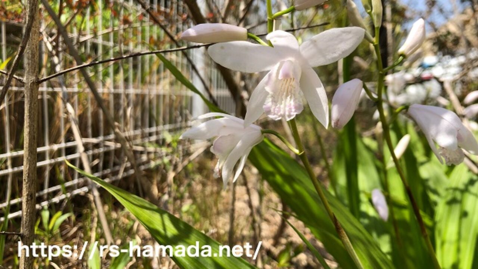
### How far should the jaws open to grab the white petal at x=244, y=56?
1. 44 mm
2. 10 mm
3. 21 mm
2

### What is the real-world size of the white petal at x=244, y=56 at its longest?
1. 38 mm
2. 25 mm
2

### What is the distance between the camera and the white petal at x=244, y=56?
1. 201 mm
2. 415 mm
1

